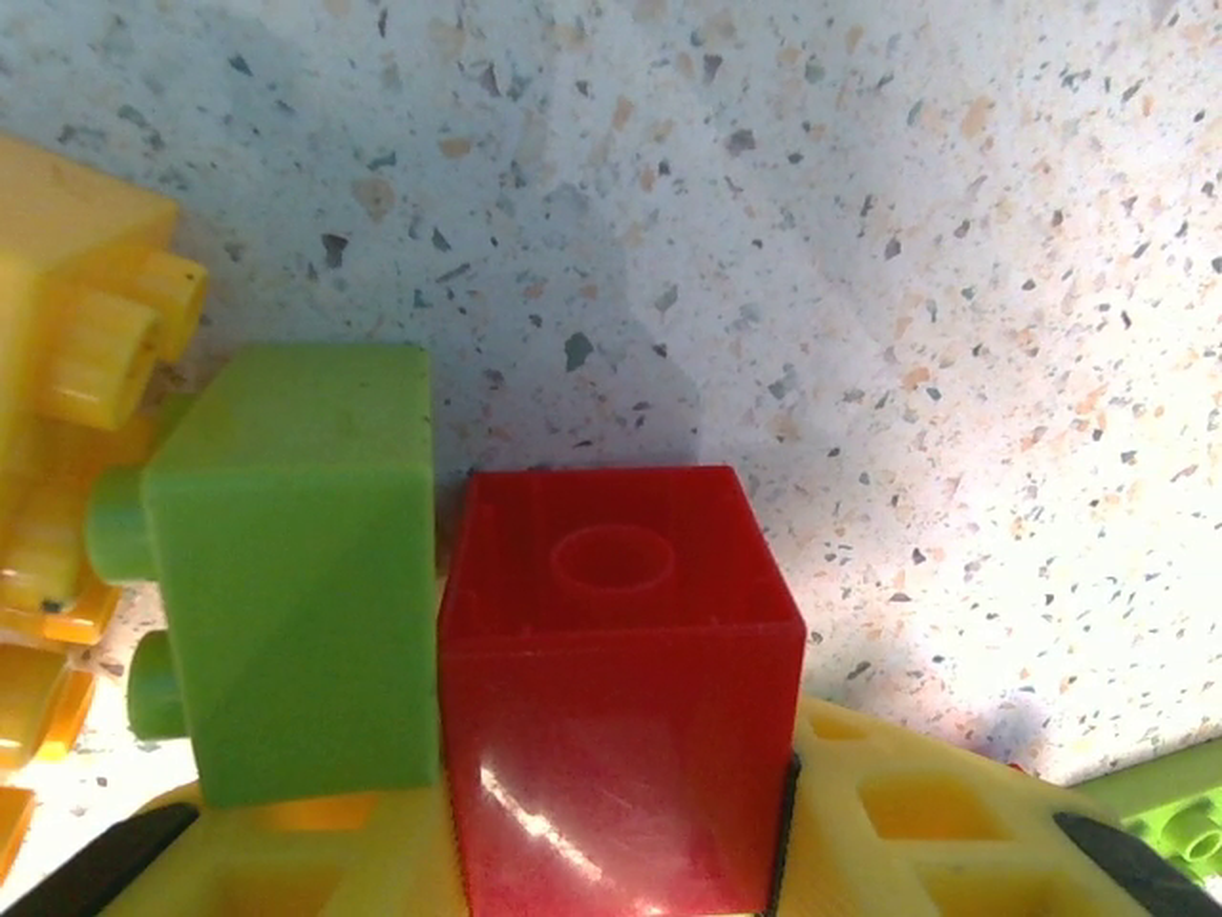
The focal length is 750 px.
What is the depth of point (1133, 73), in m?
0.088
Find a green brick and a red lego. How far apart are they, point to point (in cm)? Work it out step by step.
Green brick: at (287, 495), depth ≈ 5.2 cm
Red lego: at (621, 640), depth ≈ 6.7 cm
Offset in the image plane ≈ 2.7 cm
Depth offset = 6.7 - 5.2 = 1.5 cm
Distance = √(offset in the image plane² + depth offset²) = √(2.7² + 1.5²) = 3.1 cm
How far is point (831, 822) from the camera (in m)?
0.061
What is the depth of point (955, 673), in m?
0.126
